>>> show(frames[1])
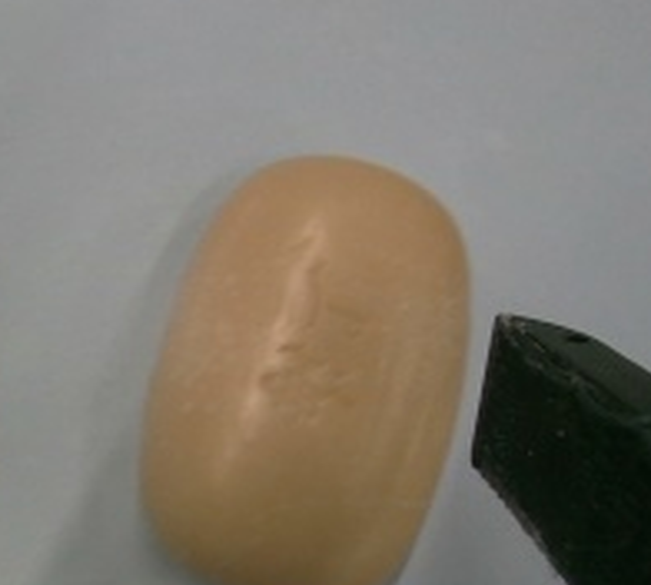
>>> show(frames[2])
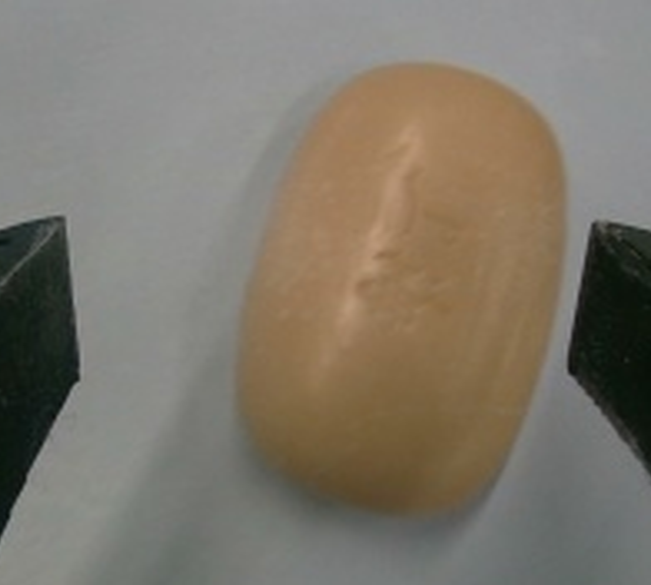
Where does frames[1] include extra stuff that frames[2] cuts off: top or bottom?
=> Top.
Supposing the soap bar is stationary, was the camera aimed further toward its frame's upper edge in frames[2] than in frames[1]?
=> No.
